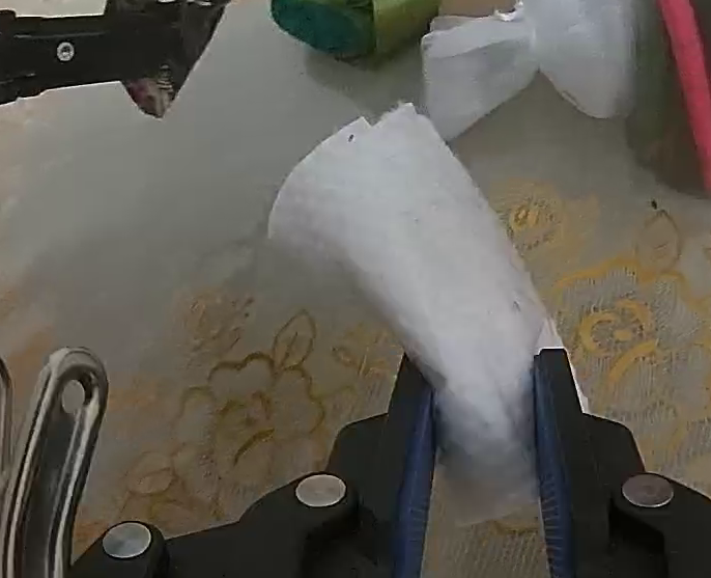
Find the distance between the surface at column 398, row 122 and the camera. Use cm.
Roughly 12.6 centimeters
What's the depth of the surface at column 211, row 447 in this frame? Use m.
Roughly 0.205 meters
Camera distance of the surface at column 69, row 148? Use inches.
Roughly 11.7 inches
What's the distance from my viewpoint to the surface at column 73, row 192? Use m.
Roughly 0.282 meters
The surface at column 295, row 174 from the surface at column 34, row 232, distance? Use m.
Roughly 0.215 meters
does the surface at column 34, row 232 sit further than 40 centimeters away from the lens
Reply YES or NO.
NO
